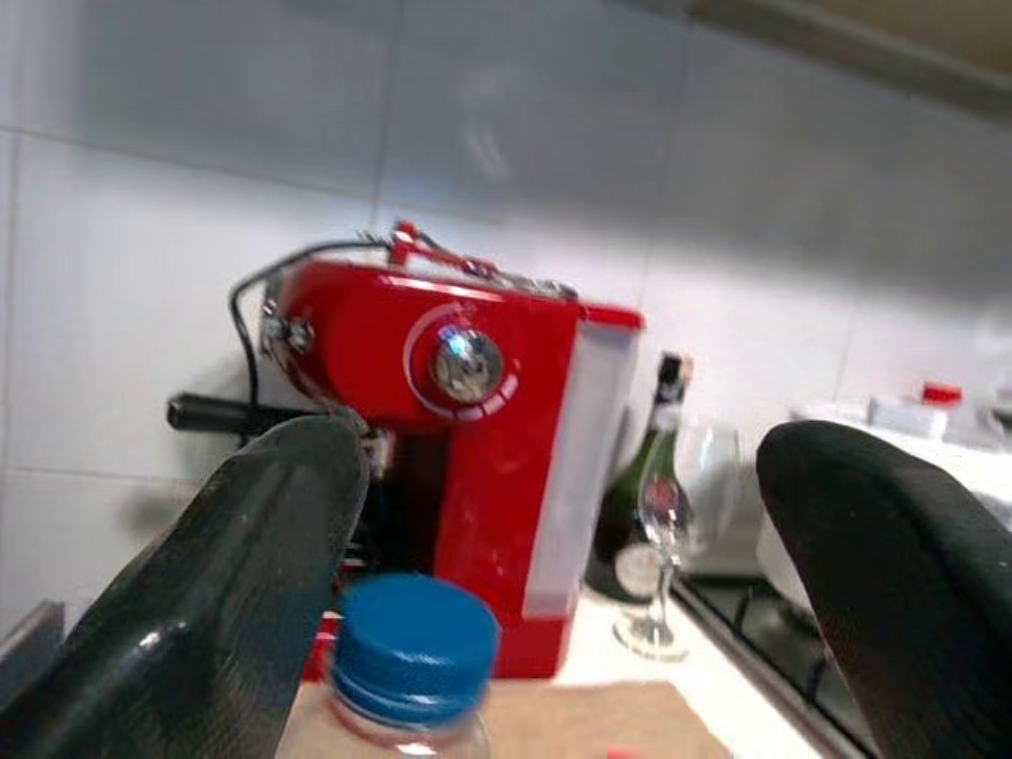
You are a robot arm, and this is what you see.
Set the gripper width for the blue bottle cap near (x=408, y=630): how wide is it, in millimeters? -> around 29mm
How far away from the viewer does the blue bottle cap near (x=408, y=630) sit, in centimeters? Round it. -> around 12cm
